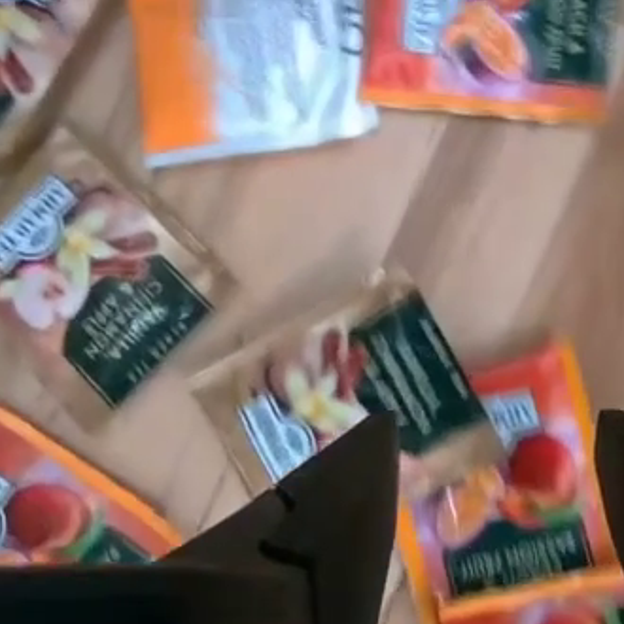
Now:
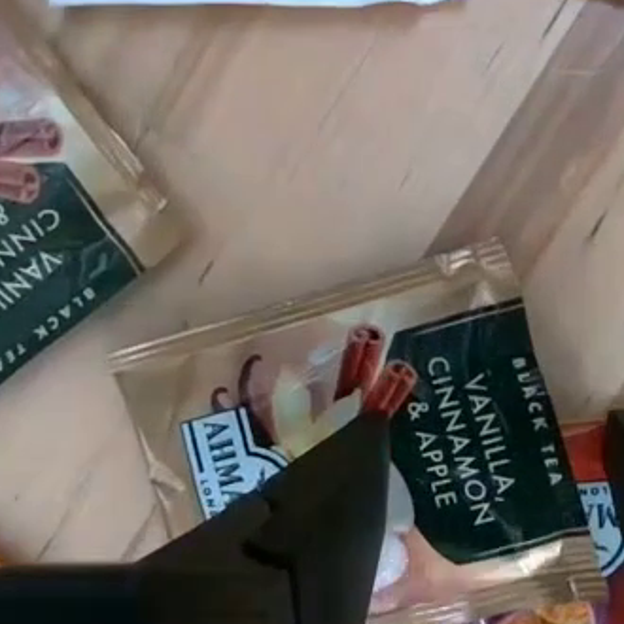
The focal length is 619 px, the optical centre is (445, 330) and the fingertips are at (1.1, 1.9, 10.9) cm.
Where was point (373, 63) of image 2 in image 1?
[330, 174]
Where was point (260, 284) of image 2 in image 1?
[275, 311]
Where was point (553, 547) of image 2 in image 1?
[470, 436]
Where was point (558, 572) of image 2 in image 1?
[476, 450]
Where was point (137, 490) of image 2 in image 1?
[216, 452]
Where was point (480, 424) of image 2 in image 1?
[412, 372]
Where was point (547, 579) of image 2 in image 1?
[470, 456]
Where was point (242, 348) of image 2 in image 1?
[263, 360]
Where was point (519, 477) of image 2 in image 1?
[442, 400]
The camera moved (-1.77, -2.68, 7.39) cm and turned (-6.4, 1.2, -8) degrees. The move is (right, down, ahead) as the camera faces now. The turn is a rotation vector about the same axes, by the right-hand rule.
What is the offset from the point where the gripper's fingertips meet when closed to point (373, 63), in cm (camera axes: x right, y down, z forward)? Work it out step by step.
In image 1: (330, 174)
Lens distortion: small
Corrected for the turn = (330, 174) rotated by (6.4, -1.2, 8) degrees = (341, 81)
Shift in x = 341 - 373 = -32 px
Pixels from centre = 341 - 445 = -104 px
Depth = (focal length × move right - pixels from centre × move ahead) / shift = (619 × (-1.77) - (-104) × 7.39) / (-32) = (-1095.63 - (-768.56)) / (-32) = -327.07 / (-32) = 10.2 cm
Right of the camera = (x - centre x) × depth / focal length = (373 - 445) × 10.2 / 619 = -1.2 cm
Down from the camera = (y - centre y) × depth / focal length = (63 - 330) × 10.2 / 619 = -4.4 cm
Offset = (right, down, depth) - fingertips = (-1.2, -4.4, 10.2) - (1.1, 1.9, 10.9) = (-2.3, -6.3, -0.7) cm
Would the fingertips close on that exact spot? no
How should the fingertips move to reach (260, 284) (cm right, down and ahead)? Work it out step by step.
In image 1: (275, 311)
Lens distortion: small
Corrected for the turn = (275, 311) rotated by (6.4, -1.2, 8) degrees = (268, 216)
Shift in y = 216 - 284 = -68 px
Pixels from centre = 216 - 330 = -114 px
Depth = (focal length × move down - pixels from centre × move ahead) / shift = (619 × (-2.68) - (-114) × 7.39) / (-68) = (-1658.92 - (-842.46)) / (-68) = -816.46 / (-68) = 12.0 cm
Right of the camera = (x - centre x) × depth / focal length = (260 - 445) × 12.0 / 619 = -3.6 cm
Down from the camera = (y - centre y) × depth / focal length = (284 - 330) × 12.0 / 619 = -0.9 cm
Offset = (right, down, depth) - fingertips = (-3.6, -0.9, 12.0) - (1.1, 1.9, 10.9) = (-4.7, -2.8, 1.1) cm
Would the fingertips close on that exact spot? no
